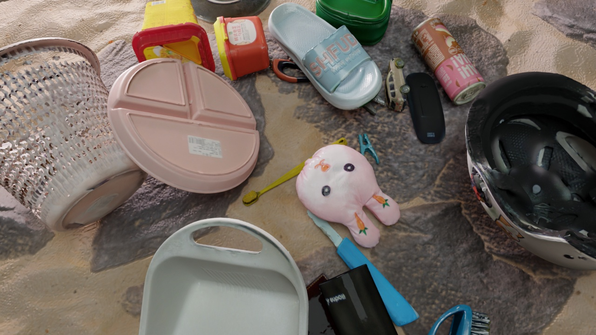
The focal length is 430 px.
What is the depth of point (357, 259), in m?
0.595
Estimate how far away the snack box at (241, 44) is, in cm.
71.3
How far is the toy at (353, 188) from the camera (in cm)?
62.8
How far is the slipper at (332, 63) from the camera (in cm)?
69.7
